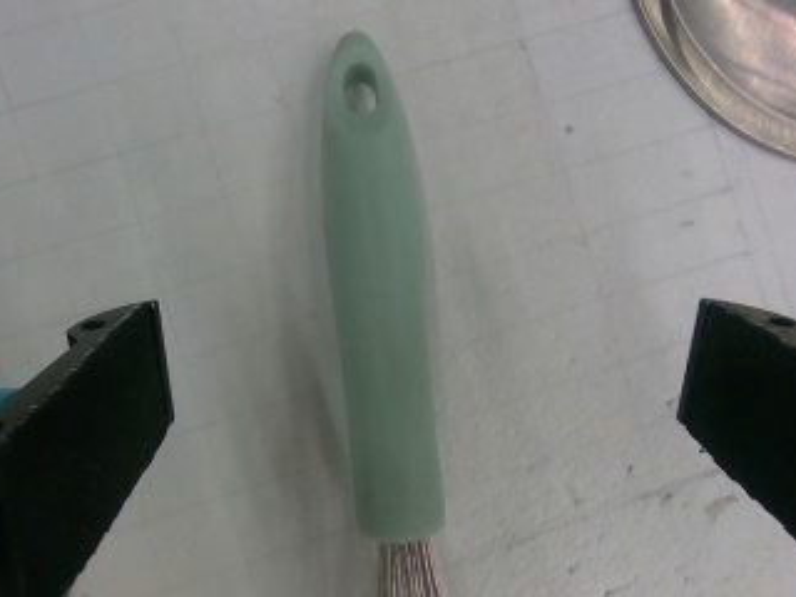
what length is the green handle seen at column 371, row 182
[cm] A rough figure will do. Spell it out.
Answer:
fourteen centimetres
